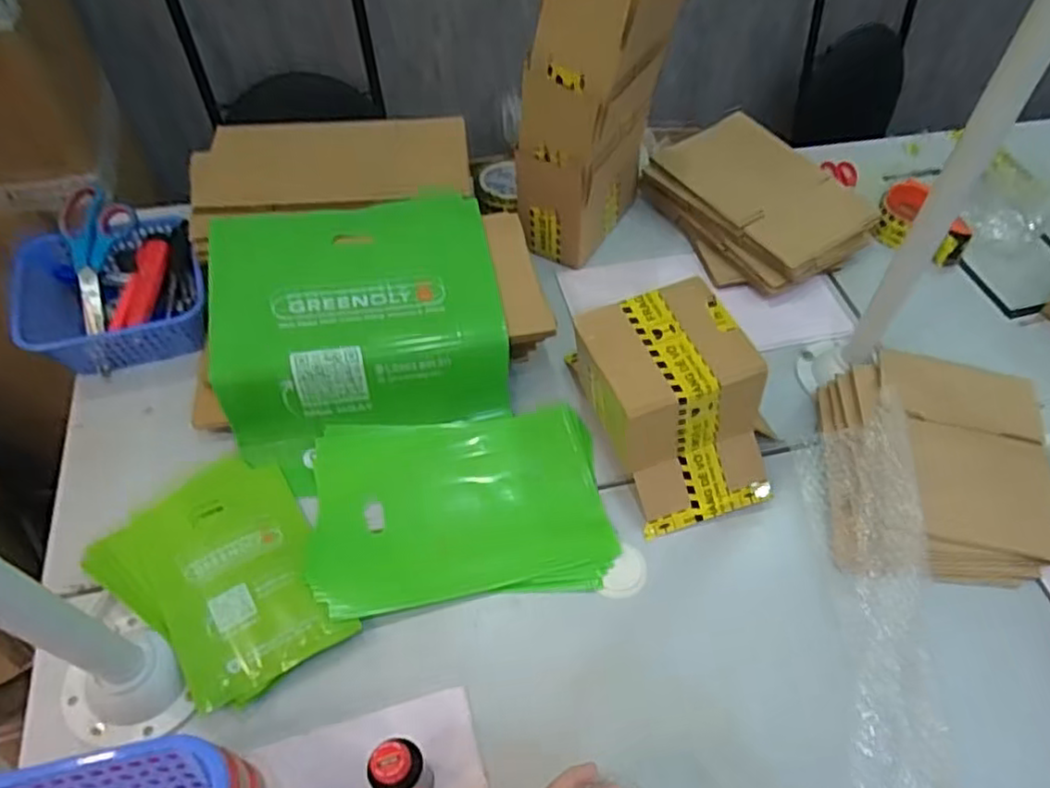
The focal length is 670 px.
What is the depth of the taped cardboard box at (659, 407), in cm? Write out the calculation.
Edge pixels: (644, 292), (719, 516)
Actual size ≈ 25.6 cm
Size in the image = √((719 - 644)² + (516 - 292)²) = 236 px
Depth = focal length × actual size / size in the image = 670 × 25.6 / 236 = 72.7 cm
